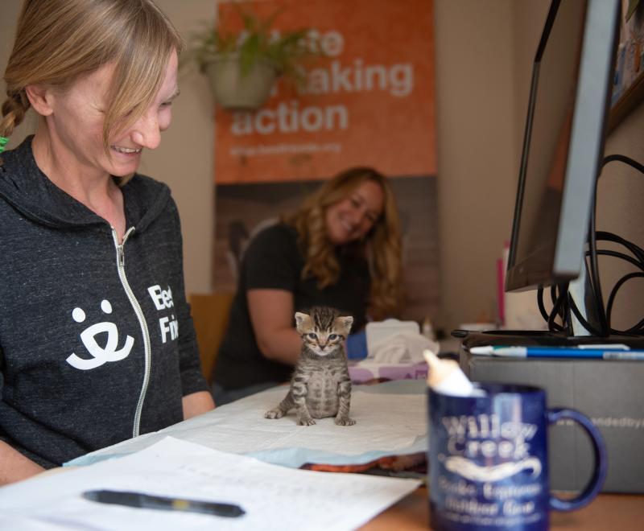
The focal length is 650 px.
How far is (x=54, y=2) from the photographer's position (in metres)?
0.97

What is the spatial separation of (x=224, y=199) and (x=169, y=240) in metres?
1.97

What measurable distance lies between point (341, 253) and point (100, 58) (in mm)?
1565

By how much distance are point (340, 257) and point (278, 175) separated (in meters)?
0.91

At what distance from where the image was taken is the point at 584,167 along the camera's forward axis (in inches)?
17.7

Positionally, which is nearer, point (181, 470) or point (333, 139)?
point (181, 470)

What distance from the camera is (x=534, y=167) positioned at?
824 millimetres

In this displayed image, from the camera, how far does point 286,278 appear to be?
216 centimetres

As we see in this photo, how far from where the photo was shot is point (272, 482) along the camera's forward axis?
55cm

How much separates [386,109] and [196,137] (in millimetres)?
997

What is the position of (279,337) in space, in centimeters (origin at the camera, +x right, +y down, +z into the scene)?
(-13, 23, 205)

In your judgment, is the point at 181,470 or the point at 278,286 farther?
the point at 278,286

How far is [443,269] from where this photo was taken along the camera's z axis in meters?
3.12

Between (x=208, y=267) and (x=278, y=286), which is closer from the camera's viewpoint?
(x=278, y=286)

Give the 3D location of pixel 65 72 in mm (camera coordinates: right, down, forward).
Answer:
(-379, -286, 963)

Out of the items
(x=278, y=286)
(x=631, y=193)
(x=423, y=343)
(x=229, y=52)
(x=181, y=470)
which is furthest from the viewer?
(x=229, y=52)

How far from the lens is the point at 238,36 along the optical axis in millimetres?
3203

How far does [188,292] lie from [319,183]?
34.5 inches

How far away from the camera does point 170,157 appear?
3.38 m

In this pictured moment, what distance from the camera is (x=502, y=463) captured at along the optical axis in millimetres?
426

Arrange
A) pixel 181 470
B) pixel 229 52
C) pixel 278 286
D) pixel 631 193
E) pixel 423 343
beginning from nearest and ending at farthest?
pixel 181 470, pixel 631 193, pixel 423 343, pixel 278 286, pixel 229 52

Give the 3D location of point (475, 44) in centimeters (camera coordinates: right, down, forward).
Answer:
(74, -106, 313)

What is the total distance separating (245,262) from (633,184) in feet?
4.77
